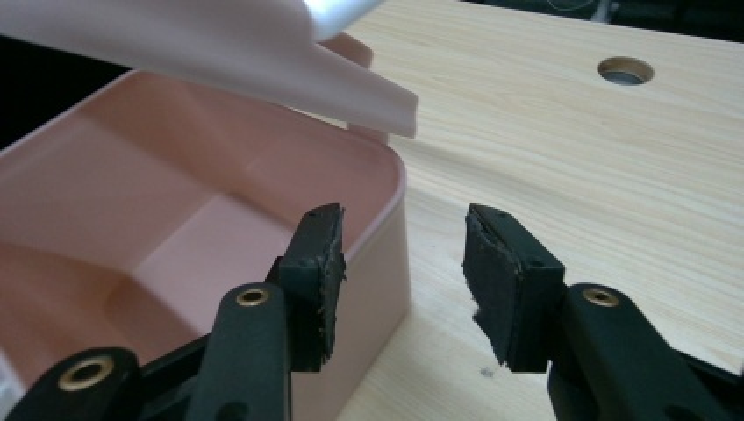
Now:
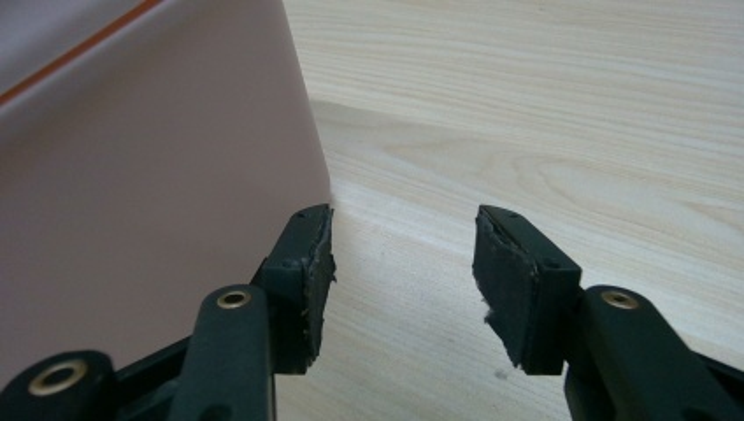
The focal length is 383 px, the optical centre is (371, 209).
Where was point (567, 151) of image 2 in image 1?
[612, 281]
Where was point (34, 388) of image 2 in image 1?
on the gripper
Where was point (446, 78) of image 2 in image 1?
[511, 189]
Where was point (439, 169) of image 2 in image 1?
hidden
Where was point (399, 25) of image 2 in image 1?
[471, 126]
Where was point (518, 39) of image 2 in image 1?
[579, 154]
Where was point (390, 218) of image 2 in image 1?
[456, 325]
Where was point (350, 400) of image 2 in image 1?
out of view
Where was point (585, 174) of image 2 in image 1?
hidden
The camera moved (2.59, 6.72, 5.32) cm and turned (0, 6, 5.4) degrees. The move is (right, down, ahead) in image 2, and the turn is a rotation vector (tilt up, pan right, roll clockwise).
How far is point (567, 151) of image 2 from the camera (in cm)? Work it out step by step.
Match in image 1: (612, 281)
Lens distortion: small
Without the rotation = (612, 281) rotated by (0, -6, -5.4) degrees = (565, 257)
Parallax in y = 257 - 151 = 106 px
Pixels from centre = 257 - 209 = 48 px
Depth = (focal length · move down - pixels from centre · move ahead) / parallax = (383 · 6.72 - 48 · 5.32) / 106 = (2573.76 - 255.36) / 106 = 2318.4 / 106 = 21.9 cm
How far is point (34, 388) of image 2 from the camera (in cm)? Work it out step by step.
Match in image 1: it moves with the camera, so can't triangulate
Estimated depth ≈ 5.1 cm
